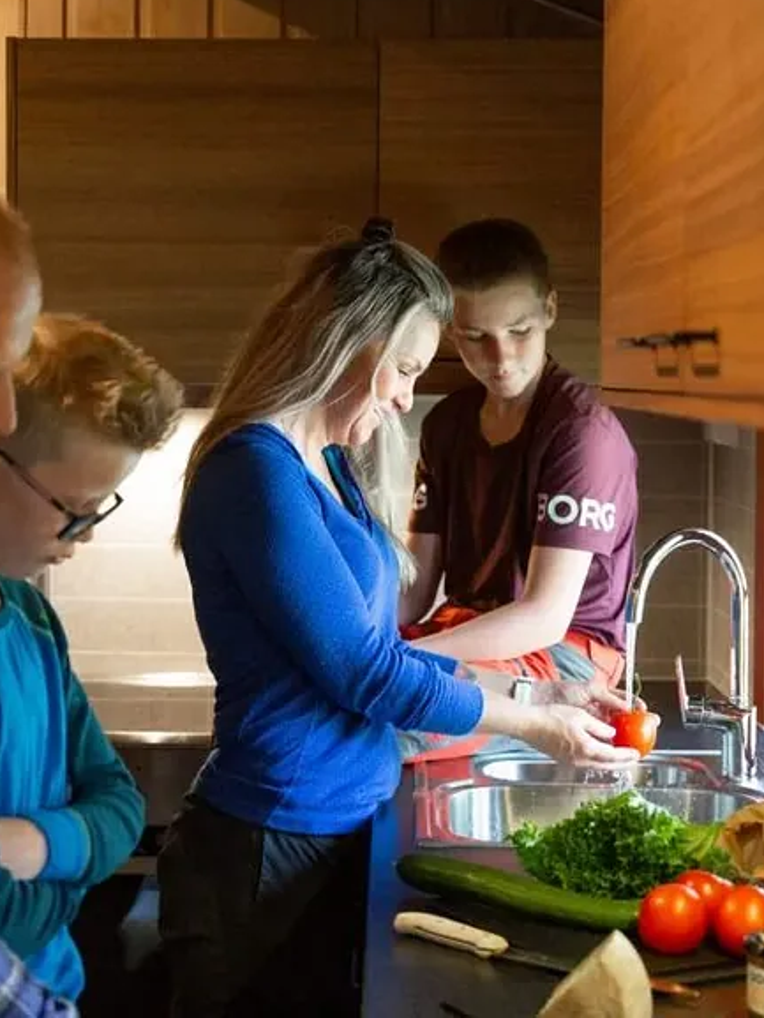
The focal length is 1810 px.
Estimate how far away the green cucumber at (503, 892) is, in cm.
190.1
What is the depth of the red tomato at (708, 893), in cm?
179.3
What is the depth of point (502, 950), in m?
1.791
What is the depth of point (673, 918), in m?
1.749
